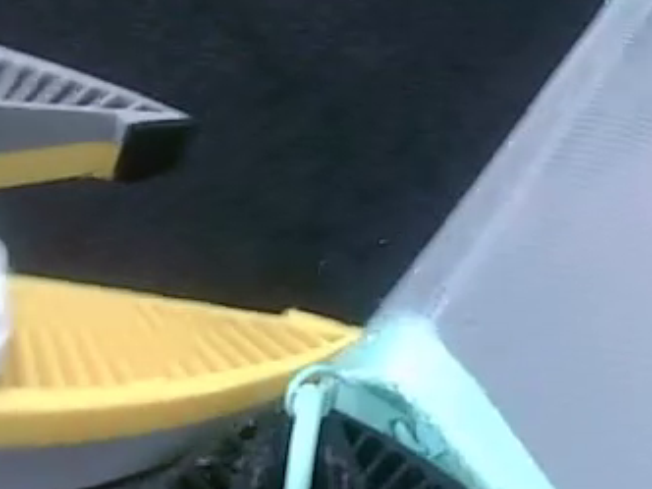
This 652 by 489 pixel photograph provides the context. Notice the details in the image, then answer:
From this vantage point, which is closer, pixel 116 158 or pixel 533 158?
pixel 116 158

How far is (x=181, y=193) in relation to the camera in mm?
247

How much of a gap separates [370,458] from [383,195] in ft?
0.470

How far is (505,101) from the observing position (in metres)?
0.270

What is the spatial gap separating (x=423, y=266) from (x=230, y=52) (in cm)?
8.3

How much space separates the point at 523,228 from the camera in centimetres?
23.9

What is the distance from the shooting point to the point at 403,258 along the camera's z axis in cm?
25.0

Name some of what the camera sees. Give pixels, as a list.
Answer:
- thin teal cord (299, 458)

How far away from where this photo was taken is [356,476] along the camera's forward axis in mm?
112

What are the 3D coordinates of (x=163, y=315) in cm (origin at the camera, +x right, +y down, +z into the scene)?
(-2.5, 1.1, 14.1)

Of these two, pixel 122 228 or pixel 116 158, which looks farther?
pixel 122 228

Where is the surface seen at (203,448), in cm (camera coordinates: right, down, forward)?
(-1.7, 2.8, 12.1)

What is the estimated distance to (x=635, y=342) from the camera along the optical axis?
0.232 metres

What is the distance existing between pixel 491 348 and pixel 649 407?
4.6cm

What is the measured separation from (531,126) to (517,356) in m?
0.079

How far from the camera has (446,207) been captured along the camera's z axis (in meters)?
0.257

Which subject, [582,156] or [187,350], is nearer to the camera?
[187,350]

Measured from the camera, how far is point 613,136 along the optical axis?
0.254 m
